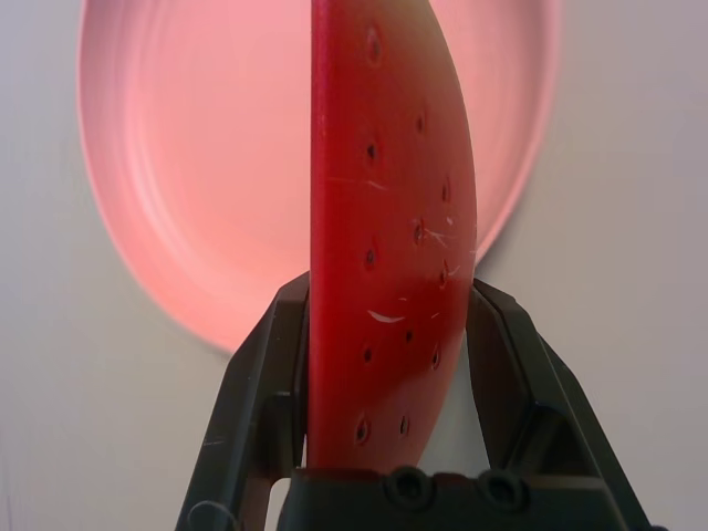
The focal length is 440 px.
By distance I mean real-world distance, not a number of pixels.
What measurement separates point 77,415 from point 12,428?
78 mm

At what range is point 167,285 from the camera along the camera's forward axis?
21.2 centimetres

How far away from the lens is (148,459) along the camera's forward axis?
0.253 metres

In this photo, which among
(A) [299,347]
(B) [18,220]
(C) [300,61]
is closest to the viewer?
(A) [299,347]

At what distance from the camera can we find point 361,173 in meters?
0.074

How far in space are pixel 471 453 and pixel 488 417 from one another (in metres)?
0.074

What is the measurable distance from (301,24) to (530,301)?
13.2cm

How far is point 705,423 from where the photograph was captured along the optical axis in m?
0.121

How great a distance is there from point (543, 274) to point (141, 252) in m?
0.184

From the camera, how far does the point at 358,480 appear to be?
0.199 ft

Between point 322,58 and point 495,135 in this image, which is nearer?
point 322,58

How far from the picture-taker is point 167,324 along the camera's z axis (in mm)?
231

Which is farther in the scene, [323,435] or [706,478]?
[706,478]

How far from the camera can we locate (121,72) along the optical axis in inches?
8.59

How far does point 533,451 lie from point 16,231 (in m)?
0.331

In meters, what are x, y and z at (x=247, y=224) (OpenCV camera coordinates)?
(-0.047, -0.019, 0.191)

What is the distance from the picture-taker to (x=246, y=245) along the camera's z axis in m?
0.193

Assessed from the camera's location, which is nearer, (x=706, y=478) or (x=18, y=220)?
(x=706, y=478)

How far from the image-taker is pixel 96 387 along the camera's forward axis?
0.270 meters

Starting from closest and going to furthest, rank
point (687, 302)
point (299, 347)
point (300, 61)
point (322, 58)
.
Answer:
point (322, 58) → point (299, 347) → point (687, 302) → point (300, 61)

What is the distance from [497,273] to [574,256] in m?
0.024

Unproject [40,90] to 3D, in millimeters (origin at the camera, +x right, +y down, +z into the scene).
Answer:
(-182, -104, 252)

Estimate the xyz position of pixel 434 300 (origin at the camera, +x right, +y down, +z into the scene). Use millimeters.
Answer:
(18, 7, 98)
